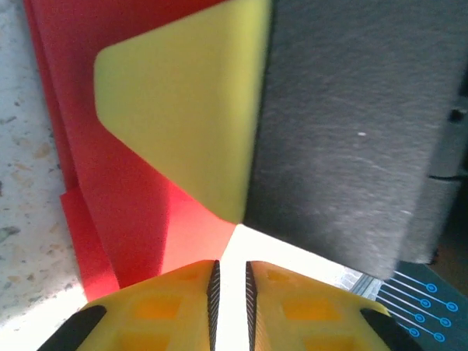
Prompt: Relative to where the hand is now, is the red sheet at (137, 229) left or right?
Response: left

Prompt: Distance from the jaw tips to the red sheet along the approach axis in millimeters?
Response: 10

